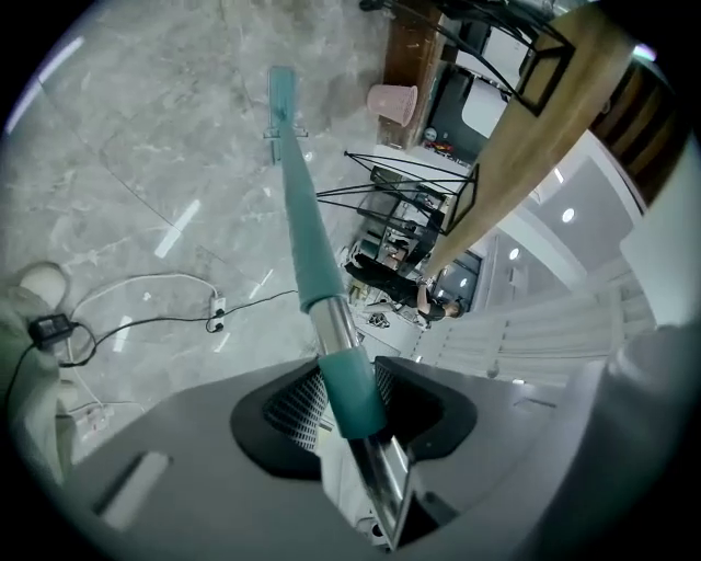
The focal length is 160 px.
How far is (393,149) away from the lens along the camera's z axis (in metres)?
1.096

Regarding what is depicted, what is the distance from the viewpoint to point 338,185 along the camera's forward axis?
3.369 ft

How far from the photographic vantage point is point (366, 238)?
2567mm

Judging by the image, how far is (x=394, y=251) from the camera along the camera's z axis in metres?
2.129

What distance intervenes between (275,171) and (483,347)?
3.619 meters

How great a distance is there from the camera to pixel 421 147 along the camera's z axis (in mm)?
1131

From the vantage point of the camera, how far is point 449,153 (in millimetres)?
1136

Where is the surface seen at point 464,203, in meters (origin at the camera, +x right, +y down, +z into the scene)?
(0.443, -0.284, 0.522)

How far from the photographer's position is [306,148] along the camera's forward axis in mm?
592

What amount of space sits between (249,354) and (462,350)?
367.6 cm

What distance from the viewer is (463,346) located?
9.347ft

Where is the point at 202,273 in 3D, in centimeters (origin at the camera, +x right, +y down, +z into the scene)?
(-51.0, -1.5, 46.5)

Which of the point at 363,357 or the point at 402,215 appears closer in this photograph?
the point at 363,357

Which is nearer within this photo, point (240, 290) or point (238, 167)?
point (238, 167)

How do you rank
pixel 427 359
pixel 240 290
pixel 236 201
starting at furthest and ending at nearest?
pixel 427 359 > pixel 240 290 > pixel 236 201

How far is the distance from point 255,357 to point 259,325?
14.36 inches

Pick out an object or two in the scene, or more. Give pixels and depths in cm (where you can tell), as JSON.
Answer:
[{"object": "pink bin", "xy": [393, 103]}, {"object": "teal sleeve", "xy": [354, 384], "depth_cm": 7.5}]

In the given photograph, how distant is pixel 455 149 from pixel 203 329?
212.4 cm
